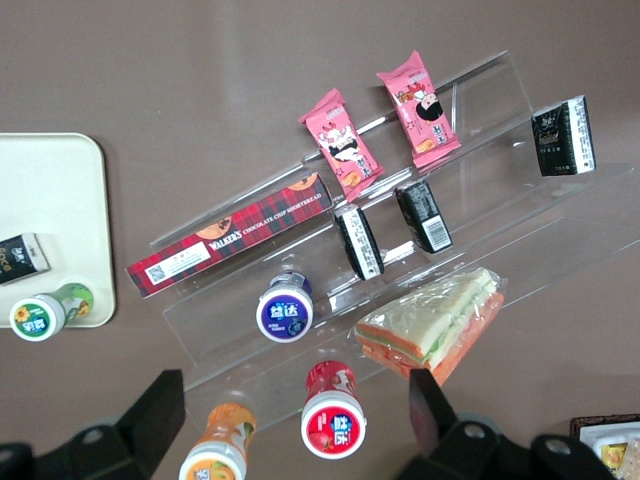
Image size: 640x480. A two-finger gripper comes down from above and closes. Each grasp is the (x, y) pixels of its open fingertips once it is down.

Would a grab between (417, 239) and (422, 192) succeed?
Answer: No

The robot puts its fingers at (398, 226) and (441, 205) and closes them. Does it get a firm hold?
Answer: Yes

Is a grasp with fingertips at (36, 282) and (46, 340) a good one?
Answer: Yes

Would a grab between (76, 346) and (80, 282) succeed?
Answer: No

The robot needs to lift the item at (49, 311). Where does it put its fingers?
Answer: [[35, 285], [65, 336]]

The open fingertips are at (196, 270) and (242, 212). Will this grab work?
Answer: No

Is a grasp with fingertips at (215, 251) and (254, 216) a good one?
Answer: No

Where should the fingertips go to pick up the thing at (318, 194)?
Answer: [[222, 210], [247, 257]]

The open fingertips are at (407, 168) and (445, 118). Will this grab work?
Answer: No

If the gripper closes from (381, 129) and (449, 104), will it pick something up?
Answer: Yes

